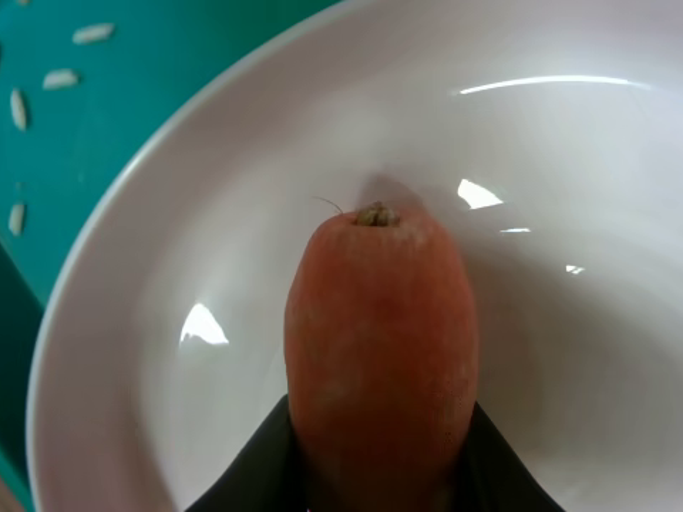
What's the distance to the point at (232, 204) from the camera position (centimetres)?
~8.4 cm
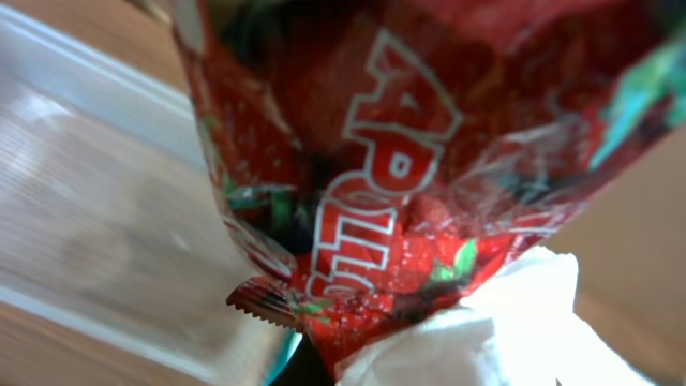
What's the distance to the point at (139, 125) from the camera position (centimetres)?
~34.8 cm
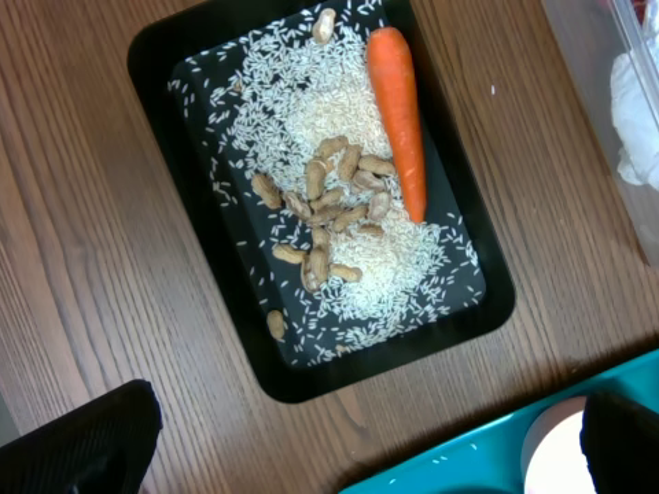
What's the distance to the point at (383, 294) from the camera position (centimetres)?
~33.2 cm
